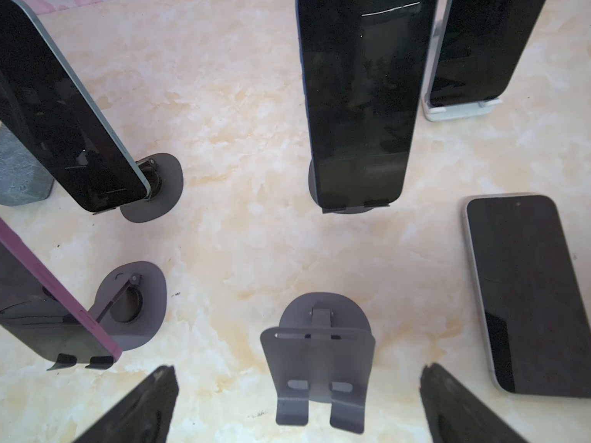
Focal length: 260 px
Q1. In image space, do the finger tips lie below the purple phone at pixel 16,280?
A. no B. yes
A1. B

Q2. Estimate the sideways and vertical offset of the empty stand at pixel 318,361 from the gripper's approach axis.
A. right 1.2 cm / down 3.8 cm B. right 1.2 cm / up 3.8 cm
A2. A

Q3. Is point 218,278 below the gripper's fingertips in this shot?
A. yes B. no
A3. B

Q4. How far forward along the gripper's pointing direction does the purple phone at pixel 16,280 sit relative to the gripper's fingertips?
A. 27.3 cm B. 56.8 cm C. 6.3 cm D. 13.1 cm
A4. C

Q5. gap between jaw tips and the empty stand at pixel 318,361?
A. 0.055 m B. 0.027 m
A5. A

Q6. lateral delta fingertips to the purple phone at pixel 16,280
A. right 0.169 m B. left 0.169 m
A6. B

